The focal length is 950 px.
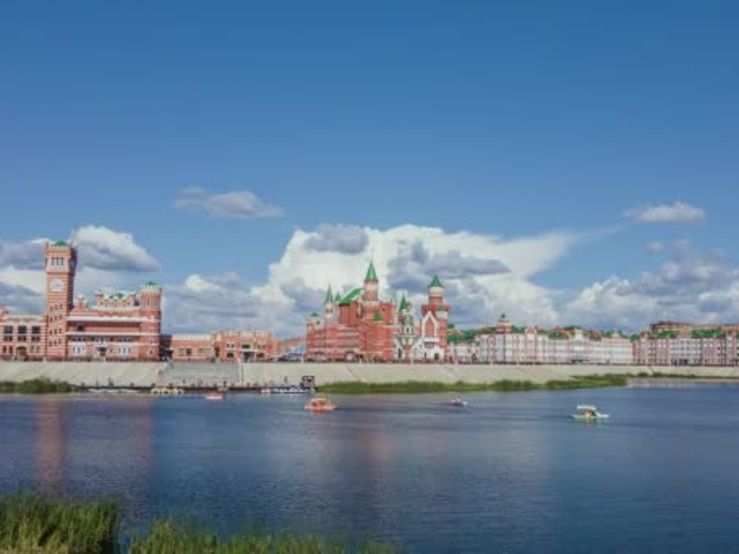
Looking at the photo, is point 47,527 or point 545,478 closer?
point 47,527

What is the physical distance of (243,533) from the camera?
3431 cm

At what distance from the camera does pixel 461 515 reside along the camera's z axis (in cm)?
4060

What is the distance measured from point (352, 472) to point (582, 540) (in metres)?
18.2

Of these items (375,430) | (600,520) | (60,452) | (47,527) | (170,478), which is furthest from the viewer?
(375,430)

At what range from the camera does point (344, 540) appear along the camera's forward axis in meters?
34.3

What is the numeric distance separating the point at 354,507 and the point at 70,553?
1442 cm

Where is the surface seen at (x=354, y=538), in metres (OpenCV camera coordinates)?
(-0.58, 9.85, 35.60)

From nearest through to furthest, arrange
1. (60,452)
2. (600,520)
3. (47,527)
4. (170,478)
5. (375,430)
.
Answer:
(47,527) → (600,520) → (170,478) → (60,452) → (375,430)

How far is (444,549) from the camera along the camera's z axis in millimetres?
34620

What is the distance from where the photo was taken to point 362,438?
69637 millimetres

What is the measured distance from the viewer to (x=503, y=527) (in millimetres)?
38583

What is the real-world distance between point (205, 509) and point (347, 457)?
1856 cm

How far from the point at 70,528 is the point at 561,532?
1895 cm

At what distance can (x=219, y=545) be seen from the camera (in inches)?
1159

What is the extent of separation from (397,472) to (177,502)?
564 inches

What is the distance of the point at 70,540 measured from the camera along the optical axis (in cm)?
3096

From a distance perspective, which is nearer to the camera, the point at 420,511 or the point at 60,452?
the point at 420,511

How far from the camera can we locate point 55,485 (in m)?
46.1

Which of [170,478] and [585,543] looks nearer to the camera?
[585,543]

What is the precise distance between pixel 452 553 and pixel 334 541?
431 cm

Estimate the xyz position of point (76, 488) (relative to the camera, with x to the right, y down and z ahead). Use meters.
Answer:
(-14.02, 10.15, 45.54)

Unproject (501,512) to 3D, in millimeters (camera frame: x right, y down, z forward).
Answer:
(5811, 10376, 41516)
